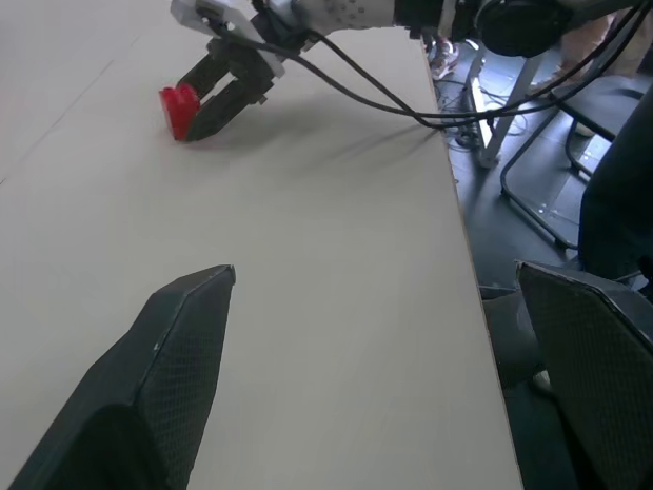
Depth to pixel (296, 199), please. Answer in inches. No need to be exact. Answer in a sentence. From the lens, pixel (296, 199) is about 13in away.
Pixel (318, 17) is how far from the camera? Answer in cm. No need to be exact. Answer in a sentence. The distance between the lens and pixel (318, 17) is 35cm.
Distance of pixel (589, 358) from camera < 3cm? no
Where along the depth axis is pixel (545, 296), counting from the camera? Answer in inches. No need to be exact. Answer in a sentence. Pixel (545, 296) is at a depth of 4in.
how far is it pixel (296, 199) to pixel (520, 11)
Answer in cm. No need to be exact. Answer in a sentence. The actual distance between pixel (296, 199) and pixel (520, 11) is close to 21cm.
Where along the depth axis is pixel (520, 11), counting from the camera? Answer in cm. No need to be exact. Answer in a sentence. The range from the camera to pixel (520, 11) is 29cm.
